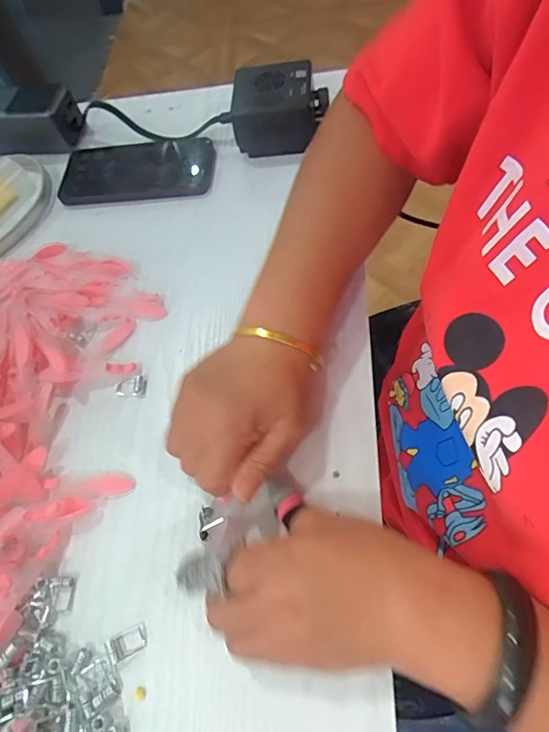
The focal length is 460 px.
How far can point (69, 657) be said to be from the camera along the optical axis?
0.282m

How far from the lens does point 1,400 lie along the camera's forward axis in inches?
13.58

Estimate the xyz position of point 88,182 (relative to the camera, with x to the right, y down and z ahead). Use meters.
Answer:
(-0.191, -0.189, 0.468)

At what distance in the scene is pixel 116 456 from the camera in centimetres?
33.9

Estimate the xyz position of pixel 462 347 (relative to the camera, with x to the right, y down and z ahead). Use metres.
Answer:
(0.111, -0.011, 0.271)

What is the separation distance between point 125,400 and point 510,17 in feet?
1.078

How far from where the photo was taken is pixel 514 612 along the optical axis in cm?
22.2

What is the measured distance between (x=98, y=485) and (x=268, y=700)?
17.5 cm

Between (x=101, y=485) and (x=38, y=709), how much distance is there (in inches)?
5.13

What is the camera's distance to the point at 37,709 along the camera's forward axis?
26.4 cm

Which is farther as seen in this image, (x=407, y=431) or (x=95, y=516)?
(x=407, y=431)

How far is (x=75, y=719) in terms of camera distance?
263mm

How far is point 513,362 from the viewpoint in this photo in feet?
0.799

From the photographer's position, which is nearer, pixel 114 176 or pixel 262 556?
pixel 262 556

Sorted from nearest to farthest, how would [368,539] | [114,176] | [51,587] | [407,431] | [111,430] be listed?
[368,539]
[51,587]
[111,430]
[407,431]
[114,176]

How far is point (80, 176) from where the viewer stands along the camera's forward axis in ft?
1.558

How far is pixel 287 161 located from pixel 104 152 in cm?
20.0

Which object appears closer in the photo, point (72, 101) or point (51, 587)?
point (51, 587)

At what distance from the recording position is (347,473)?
0.309 meters

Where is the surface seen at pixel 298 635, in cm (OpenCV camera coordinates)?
(1.2, 13.4, 22.7)

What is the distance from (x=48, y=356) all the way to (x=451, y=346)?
0.977ft

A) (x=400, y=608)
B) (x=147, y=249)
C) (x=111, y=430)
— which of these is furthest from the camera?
(x=147, y=249)

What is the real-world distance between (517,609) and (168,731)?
20.4 centimetres
